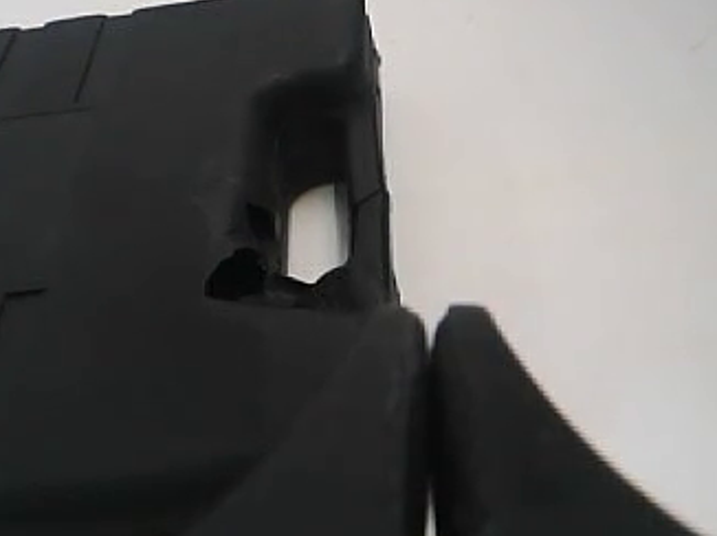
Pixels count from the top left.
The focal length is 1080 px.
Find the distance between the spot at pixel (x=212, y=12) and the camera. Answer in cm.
45.4 centimetres
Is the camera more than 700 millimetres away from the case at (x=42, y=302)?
No
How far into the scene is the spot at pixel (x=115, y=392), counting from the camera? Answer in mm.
292 millimetres
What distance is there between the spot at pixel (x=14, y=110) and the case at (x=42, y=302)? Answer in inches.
4.7 inches
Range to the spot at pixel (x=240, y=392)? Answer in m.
0.286 metres
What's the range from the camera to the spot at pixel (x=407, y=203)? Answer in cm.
42.7 centimetres
